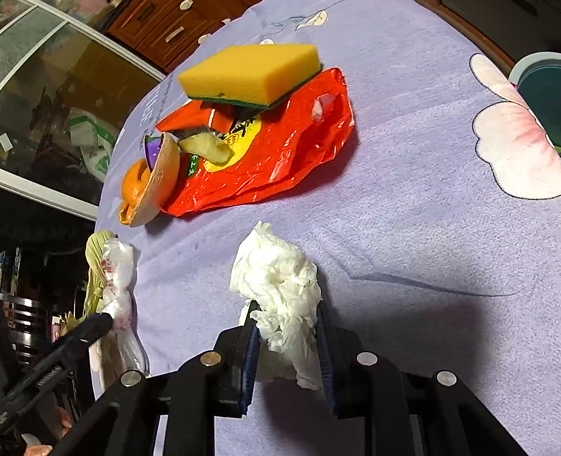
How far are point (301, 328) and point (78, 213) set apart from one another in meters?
0.841

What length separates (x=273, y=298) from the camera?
0.346 ft

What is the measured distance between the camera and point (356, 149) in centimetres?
15.5

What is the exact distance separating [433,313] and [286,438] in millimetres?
112

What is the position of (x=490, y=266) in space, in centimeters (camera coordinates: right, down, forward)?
(9.8, 1.6, 9.5)

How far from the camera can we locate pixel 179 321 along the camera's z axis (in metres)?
0.200

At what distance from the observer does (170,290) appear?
0.218 metres

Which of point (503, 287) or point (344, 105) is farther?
point (344, 105)

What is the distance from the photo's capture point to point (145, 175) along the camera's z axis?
0.243 meters

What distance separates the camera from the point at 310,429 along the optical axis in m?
0.117

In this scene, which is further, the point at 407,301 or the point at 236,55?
the point at 236,55

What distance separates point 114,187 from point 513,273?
52.0 cm

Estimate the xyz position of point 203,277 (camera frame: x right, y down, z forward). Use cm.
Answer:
(-6.0, 3.8, 19.7)

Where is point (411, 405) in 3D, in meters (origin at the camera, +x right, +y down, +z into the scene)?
(0.039, 0.052, 0.058)

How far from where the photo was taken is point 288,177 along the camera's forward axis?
16.1 cm

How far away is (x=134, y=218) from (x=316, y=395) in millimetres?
204

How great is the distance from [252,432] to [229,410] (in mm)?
108

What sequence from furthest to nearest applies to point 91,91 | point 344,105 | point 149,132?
1. point 91,91
2. point 149,132
3. point 344,105

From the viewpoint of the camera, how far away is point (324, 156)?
0.136 meters

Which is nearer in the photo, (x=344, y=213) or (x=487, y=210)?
(x=487, y=210)

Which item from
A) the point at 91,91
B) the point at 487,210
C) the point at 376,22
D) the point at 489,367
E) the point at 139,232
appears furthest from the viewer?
the point at 91,91

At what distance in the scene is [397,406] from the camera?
0.168ft

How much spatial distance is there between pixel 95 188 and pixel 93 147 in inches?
36.81
